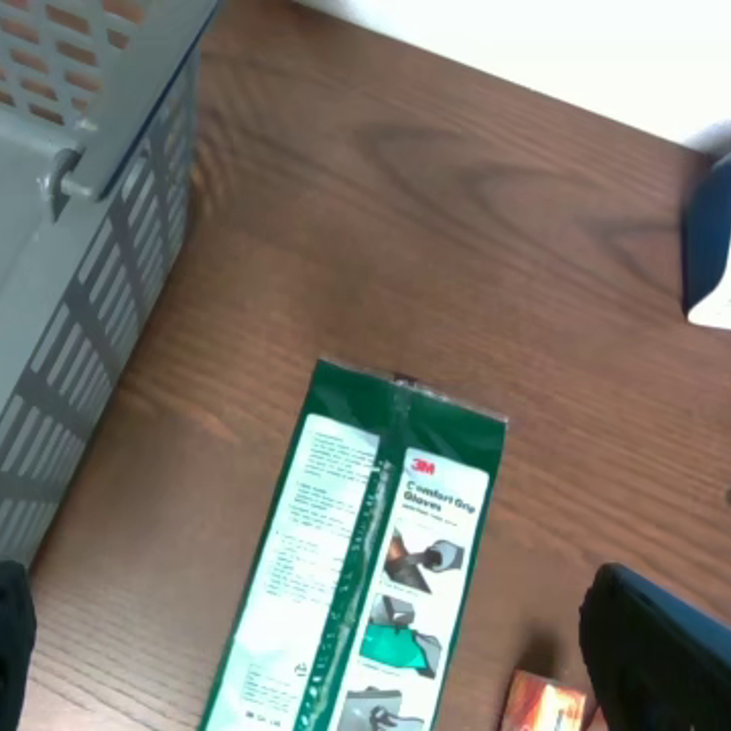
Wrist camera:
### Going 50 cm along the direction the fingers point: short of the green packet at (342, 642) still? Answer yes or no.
No

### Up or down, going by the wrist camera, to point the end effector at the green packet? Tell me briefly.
Direction: down.

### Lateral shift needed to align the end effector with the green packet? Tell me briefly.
Roughly 2.4 cm to the right.

